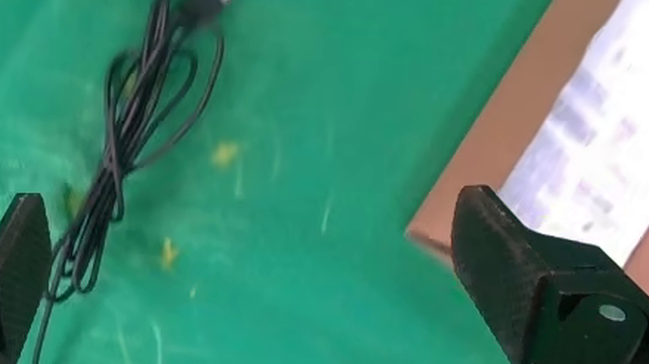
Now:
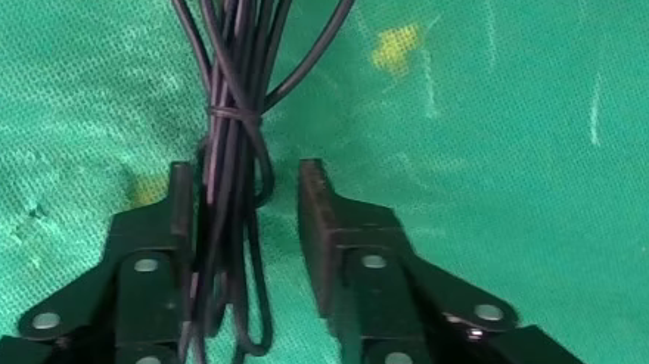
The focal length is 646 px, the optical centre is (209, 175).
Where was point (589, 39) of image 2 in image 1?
[328, 174]
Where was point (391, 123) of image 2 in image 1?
[215, 194]
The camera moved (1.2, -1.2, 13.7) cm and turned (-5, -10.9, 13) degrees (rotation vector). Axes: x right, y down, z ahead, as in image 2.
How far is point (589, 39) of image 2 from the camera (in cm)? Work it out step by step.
In image 1: (328, 174)
Lens distortion: small
With the camera's turn undone = (328, 174) rotated by (5, 10.9, -13) degrees = (451, 73)
Parallax in x = 451 - 589 = -138 px
Pixels from centre = 451 - 209 = 242 px
Depth = (focal length * move right - pixels from centre * move ahead) / parallax = (646 * 1.2 - 242 * 13.7) / (-138) = (775.2 - 3315.4) / (-138) = -2540.2 / (-138) = 18.4 cm
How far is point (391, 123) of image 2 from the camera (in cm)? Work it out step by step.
In image 1: (215, 194)
Lens distortion: small
With the camera's turn undone = (215, 194) rotated by (5, 10.9, -13) degrees = (337, 122)
Parallax in x = 337 - 391 = -54 px
Pixels from centre = 337 - 209 = 128 px
Depth = (focal length * move right - pixels from centre * move ahead) / parallax = (646 * 1.2 - 128 * 13.7) / (-54) = (775.2 - 1753.6) / (-54) = -978.4 / (-54) = 18.1 cm
